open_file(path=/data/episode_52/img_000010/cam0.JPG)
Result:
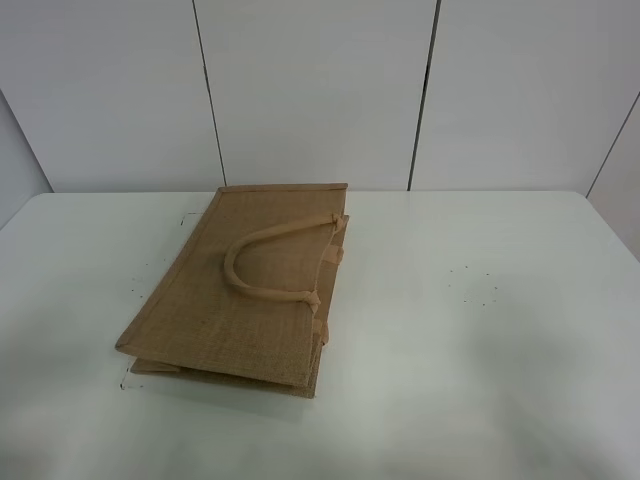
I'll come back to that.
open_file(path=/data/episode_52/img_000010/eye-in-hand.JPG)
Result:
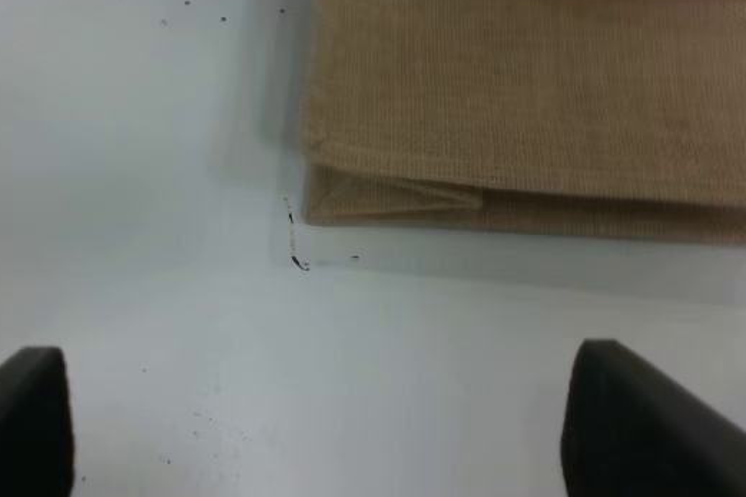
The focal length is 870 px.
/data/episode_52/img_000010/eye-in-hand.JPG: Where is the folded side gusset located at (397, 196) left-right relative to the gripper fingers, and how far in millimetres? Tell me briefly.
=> Close to 39 millimeters to the right.
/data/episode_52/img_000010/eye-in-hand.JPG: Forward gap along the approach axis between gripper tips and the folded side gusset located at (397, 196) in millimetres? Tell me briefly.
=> Around 218 millimeters forward.
